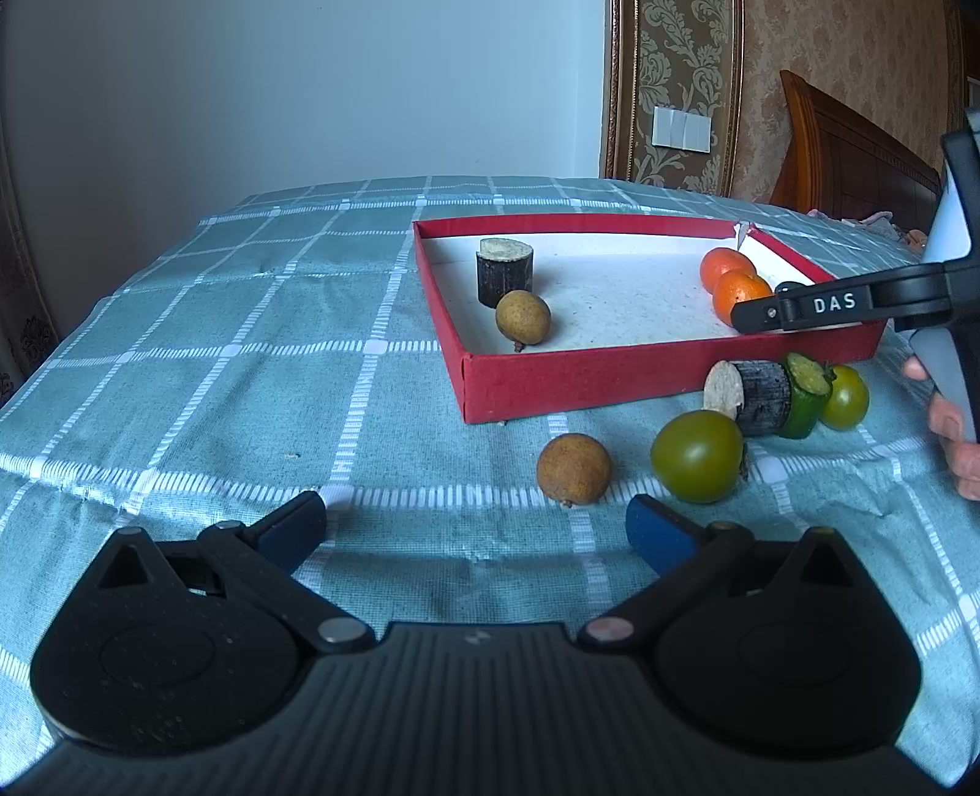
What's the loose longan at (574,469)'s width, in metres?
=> I'd estimate 0.026 m.
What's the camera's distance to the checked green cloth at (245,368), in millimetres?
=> Close to 226 mm.
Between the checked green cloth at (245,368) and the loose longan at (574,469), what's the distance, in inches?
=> ~7.1 in
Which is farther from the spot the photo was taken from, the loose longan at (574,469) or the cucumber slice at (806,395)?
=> The cucumber slice.
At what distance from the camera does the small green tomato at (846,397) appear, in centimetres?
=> Roughly 17.3 cm.
